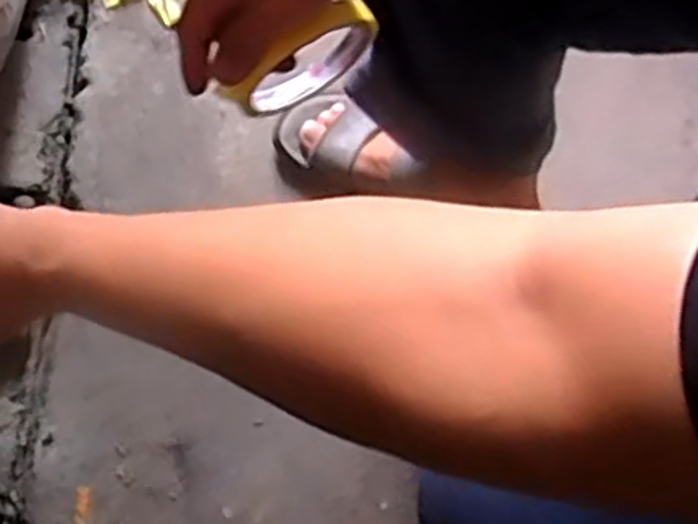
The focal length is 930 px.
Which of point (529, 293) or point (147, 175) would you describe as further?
point (147, 175)

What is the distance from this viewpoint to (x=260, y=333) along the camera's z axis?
0.344 meters

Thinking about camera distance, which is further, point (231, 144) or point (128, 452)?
point (231, 144)

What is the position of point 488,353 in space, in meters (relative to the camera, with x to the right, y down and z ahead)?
(0.041, 0.027, 0.297)

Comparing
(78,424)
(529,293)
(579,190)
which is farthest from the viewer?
(579,190)

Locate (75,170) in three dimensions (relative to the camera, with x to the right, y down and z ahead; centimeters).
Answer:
(-26.4, -8.8, 86.5)

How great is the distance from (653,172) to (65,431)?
2.076 ft

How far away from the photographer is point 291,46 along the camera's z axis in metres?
0.486

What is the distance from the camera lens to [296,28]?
0.476m

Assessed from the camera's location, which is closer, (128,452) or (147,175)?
(128,452)

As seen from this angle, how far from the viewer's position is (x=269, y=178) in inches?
34.50

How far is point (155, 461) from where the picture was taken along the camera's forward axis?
30.90 inches

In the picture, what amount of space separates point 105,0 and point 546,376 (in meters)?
0.755

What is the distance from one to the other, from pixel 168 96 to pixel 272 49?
44.0 centimetres

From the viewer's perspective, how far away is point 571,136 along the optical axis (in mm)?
1003

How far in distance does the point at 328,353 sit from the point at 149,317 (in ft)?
0.279

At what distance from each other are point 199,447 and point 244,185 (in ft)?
0.805

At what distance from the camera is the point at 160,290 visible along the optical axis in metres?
0.364

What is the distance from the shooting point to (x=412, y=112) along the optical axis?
67.4 centimetres

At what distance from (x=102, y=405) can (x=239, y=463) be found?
0.421ft

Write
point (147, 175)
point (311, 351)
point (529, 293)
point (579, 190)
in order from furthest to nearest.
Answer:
point (579, 190) > point (147, 175) > point (311, 351) > point (529, 293)

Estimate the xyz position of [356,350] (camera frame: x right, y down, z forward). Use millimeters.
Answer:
(1, 30, 323)

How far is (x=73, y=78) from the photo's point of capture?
0.913m
